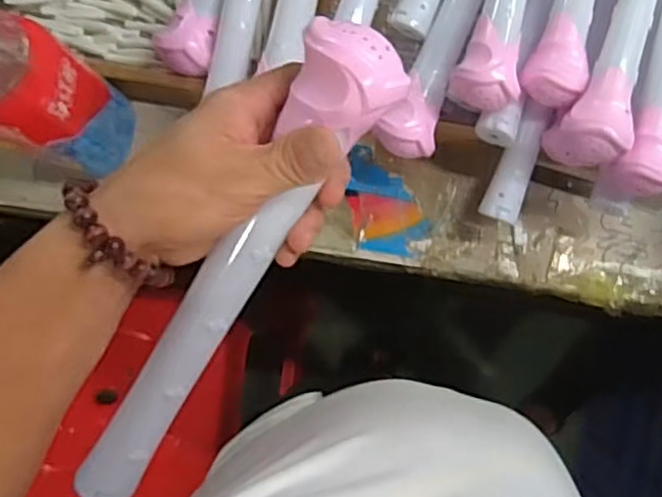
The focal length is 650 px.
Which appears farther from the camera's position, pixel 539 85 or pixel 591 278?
pixel 591 278

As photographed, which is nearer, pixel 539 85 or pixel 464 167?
pixel 539 85

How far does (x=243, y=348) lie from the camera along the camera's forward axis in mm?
920

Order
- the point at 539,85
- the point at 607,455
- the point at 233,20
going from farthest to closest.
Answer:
the point at 607,455 > the point at 233,20 > the point at 539,85

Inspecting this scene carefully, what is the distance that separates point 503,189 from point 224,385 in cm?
49.8

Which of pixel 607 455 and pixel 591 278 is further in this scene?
pixel 607 455

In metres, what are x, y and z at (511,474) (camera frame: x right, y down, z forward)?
(0.097, 0.121, 0.337)

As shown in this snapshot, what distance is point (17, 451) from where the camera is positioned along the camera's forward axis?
13.36 inches

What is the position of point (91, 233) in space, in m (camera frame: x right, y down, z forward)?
(-0.098, -0.006, 0.312)

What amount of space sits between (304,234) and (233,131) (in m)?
0.064

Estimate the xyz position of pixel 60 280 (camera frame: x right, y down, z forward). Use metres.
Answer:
(-0.113, 0.014, 0.323)

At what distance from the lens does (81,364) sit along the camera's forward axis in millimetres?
341

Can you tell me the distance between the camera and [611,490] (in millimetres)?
997

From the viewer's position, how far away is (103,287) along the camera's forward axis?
0.331m

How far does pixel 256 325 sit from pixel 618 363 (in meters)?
0.625

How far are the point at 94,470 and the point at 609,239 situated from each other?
0.447 meters

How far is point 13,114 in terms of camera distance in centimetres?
50.3

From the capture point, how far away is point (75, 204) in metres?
0.315

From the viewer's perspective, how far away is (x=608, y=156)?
0.453 m

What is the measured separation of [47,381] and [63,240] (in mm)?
65

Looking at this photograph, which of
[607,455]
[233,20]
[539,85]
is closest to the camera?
[539,85]

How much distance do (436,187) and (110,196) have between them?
1.150ft

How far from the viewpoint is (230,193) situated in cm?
31.1
